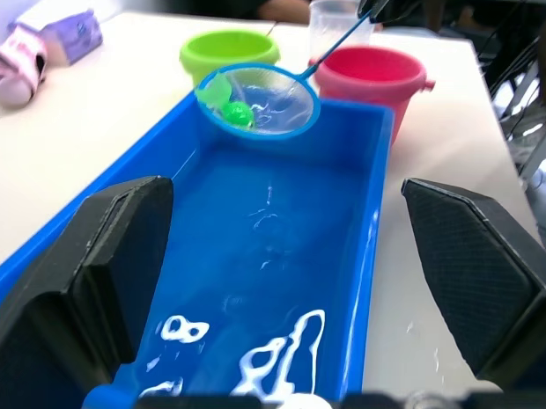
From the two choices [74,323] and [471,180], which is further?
[471,180]

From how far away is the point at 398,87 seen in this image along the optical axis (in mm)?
316

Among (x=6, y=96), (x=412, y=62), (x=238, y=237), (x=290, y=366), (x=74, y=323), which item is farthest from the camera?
(x=6, y=96)

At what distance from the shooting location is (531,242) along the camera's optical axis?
0.063m

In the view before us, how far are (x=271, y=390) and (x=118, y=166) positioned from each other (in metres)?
0.180

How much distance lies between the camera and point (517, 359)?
0.203 ft

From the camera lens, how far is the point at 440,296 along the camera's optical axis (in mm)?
82

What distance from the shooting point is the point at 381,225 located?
0.297 metres

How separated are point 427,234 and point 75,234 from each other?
0.259 feet

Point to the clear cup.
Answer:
(337, 25)

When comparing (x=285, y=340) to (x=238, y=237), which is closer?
(x=285, y=340)

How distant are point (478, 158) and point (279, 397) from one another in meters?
0.338

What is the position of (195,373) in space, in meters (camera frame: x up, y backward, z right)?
(-0.099, -0.200, -0.045)

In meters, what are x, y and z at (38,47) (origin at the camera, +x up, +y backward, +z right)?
(0.233, -0.505, -0.349)

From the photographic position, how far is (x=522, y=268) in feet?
0.191

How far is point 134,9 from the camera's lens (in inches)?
33.01

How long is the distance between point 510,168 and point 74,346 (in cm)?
43.4

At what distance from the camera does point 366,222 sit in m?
0.207
